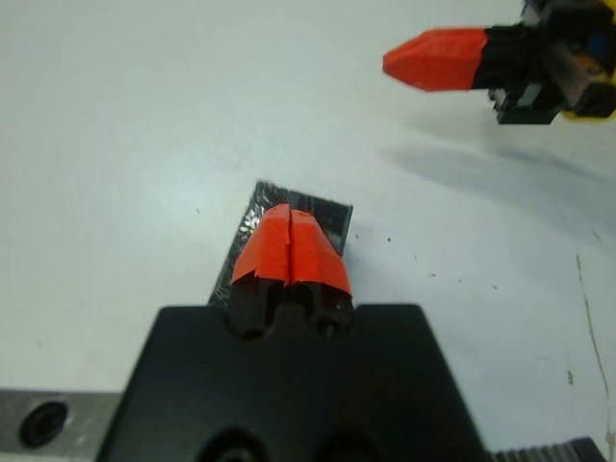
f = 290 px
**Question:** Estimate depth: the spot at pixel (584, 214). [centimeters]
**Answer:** Around 23.0 cm.

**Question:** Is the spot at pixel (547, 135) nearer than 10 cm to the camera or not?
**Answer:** No.

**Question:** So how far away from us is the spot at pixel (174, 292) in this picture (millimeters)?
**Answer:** Somewhere near 201 mm.

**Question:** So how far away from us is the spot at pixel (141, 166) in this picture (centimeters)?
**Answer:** The spot at pixel (141, 166) sits about 25.1 cm away.

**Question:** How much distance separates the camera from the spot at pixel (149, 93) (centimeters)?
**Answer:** 29.3 cm, roughly.

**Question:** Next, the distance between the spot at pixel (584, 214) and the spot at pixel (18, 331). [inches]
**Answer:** I get 16.9 in.

